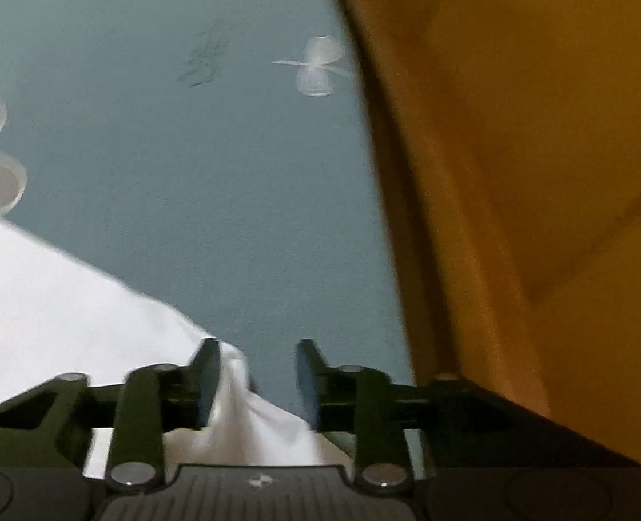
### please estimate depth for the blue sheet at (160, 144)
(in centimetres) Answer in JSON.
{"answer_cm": 25}

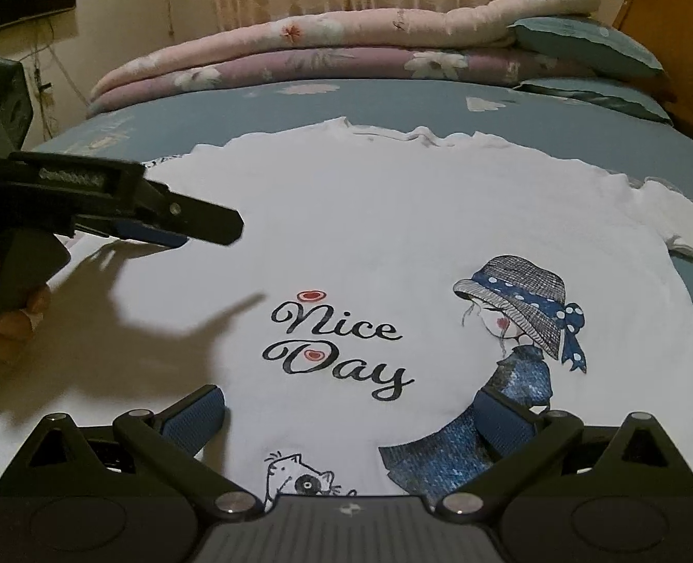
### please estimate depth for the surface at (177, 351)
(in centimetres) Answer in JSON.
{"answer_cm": 17}

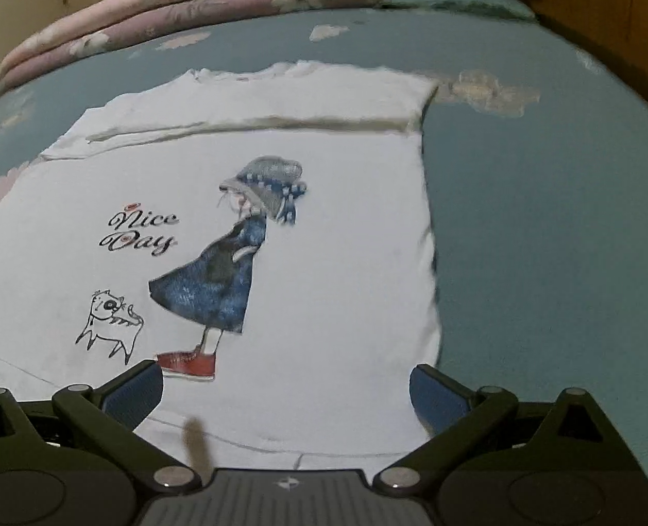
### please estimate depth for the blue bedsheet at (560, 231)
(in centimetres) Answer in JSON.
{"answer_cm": 22}

